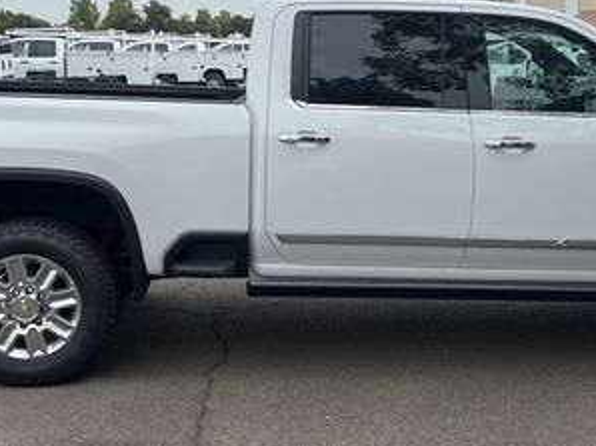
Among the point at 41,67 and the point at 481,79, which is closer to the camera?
the point at 481,79

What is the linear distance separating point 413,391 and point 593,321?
5.83 ft

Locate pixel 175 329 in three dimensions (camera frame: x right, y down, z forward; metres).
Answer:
(-0.74, 0.64, 6.26)

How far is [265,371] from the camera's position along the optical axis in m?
5.43

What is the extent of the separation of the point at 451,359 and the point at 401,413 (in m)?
0.85

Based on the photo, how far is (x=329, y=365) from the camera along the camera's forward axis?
551 cm

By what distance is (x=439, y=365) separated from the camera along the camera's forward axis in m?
5.47

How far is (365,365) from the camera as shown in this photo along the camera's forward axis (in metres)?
5.50

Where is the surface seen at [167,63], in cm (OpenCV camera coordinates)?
(-404, -497, 3137)

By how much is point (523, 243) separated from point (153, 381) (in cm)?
202

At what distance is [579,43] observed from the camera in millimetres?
4980

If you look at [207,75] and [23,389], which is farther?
[207,75]

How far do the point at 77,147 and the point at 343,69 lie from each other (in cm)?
136

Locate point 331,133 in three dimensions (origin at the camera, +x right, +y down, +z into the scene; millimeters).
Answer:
(164, -443, 4927)

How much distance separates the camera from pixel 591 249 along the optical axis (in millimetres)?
5017

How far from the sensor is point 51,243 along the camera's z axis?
16.5ft

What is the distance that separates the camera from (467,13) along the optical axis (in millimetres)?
5099

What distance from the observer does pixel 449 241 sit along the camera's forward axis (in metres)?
5.02

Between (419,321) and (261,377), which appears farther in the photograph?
(419,321)

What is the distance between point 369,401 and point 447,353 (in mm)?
873

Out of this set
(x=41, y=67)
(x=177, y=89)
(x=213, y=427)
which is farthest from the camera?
(x=41, y=67)

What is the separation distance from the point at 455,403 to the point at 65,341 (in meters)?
1.95

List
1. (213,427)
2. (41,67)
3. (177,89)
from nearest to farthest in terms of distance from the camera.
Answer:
(213,427)
(177,89)
(41,67)
